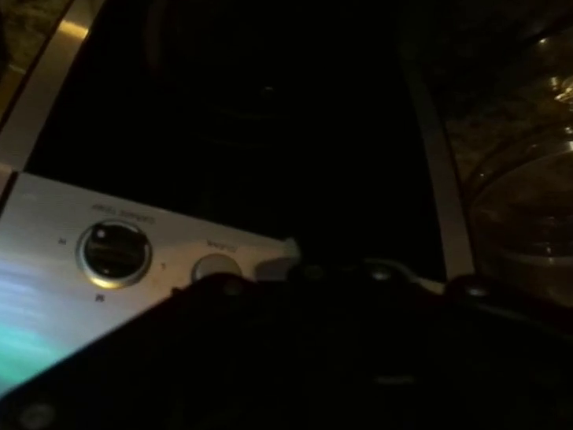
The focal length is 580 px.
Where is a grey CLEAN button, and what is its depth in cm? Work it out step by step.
Position in the image: (213, 260)
Edges: (193, 269), (236, 263)
Size in the image = √((236 - 193)² + (269 - 263)²) = 43 px
Physical size ≈ 1.3 cm
Distance from the camera = focal length · physical size / size in the image = 580 · 1.3 / 43 = 17.5 cm
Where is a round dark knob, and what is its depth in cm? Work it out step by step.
Position in the image: (116, 252)
Edges: (80, 254), (150, 254)
Size in the image = 150 - 80 = 70 px
Physical size ≈ 1.9 cm
Distance from the camera = focal length · physical size / size in the image = 580 · 1.9 / 70 = 15.7 cm
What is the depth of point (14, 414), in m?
0.085
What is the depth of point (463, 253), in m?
0.229
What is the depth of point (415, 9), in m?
0.321
